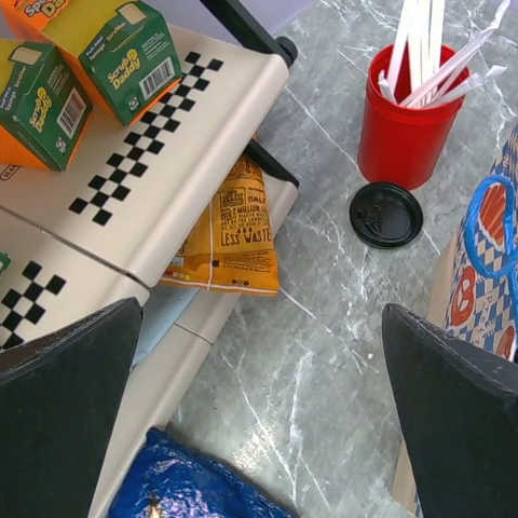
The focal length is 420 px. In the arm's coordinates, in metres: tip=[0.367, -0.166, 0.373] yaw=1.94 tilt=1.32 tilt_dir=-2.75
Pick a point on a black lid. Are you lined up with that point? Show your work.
Black lid: pixel (386, 216)
Going straight down, the gripper lands at: (304, 414)
Gap right in the picture ≈ 0.110 m
Gap up in the picture ≈ 0.236 m
Picture right, in the arm's axes = (cos(yaw), sin(yaw)) = (cos(1.94), sin(1.94)) = (-0.361, 0.933)
Picture up, in the arm's axes = (-sin(yaw), cos(yaw)) = (-0.933, -0.361)
Move = gap right × picture right + gap up × picture up = 0.110 × (-0.361, 0.933) + 0.236 × (-0.933, -0.361) = (-0.260, 0.017) m
New position = tip + move = (0.367, -0.166) + (-0.260, 0.017) = (0.107, -0.149) m
Length of the move = √((-0.260)² + 0.017²) = 0.261 m
Lined up (within 0.02 m)? 0.261 ≥ 0.02, so no
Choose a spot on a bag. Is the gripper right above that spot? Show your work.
Bag: pixel (228, 256)
Going straight down, the gripper lands at: (304, 414)
Gap right in the picture ≈ -0.082 m
Gap up in the picture ≈ 0.167 m
Picture right, in the arm's axes = (cos(yaw), sin(yaw)) = (cos(1.94), sin(1.94)) = (-0.361, 0.933)
Picture up, in the arm's axes = (-sin(yaw), cos(yaw)) = (-0.933, -0.361)
Move = gap right × picture right + gap up × picture up = -0.082 × (-0.361, 0.933) + 0.167 × (-0.933, -0.361) = (-0.126, -0.137) m
New position = tip + move = (0.367, -0.166) + (-0.126, -0.137) = (0.241, -0.303) m
Length of the move = √((-0.126)² + (-0.137)²) = 0.186 m
Lined up (within 0.02 m)? 0.186 ≥ 0.02, so no
